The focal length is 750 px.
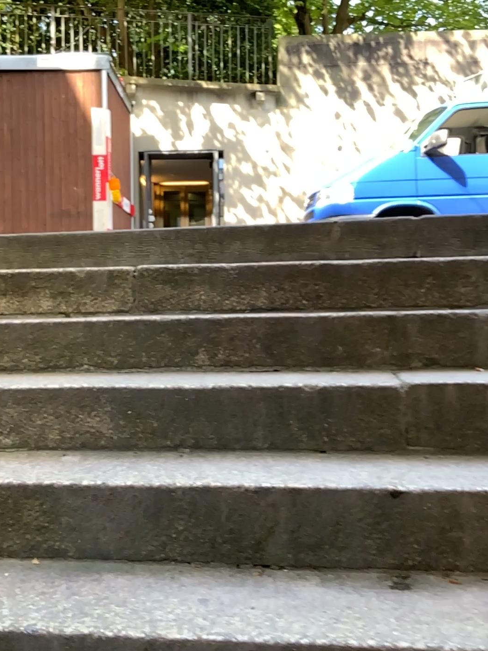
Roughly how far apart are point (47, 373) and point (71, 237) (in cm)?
82

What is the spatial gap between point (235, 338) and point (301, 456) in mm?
541

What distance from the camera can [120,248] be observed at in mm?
2770

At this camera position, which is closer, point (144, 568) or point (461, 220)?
point (144, 568)

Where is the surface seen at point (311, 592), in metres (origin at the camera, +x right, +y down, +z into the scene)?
(0.12, 0.49, 1.41)

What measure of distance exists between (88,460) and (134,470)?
0.14 metres

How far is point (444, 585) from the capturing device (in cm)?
146

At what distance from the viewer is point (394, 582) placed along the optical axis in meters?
1.48

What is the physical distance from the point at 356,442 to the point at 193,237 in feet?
4.09

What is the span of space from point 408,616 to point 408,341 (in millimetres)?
979

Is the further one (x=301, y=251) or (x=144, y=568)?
(x=301, y=251)

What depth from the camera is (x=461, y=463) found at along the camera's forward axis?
171 centimetres

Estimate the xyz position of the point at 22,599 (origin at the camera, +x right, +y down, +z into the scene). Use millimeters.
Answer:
(-409, 505, 1393)

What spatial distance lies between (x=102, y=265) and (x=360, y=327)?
990 millimetres

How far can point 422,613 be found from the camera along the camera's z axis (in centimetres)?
131

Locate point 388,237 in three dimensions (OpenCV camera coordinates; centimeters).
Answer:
(52, -32, 270)

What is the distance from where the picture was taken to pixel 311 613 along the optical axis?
4.30ft

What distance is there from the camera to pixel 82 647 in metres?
1.27

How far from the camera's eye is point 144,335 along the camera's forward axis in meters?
2.28

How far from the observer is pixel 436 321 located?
217 centimetres
